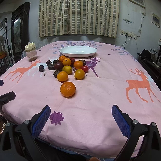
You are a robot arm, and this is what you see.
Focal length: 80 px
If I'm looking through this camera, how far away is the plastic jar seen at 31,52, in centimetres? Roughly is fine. 40 centimeters.
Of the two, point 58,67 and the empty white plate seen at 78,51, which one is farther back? The empty white plate seen at 78,51.
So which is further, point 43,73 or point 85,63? Point 85,63.
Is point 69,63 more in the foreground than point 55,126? No.
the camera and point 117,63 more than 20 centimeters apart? Yes.
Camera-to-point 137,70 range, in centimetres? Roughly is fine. 33 centimeters.
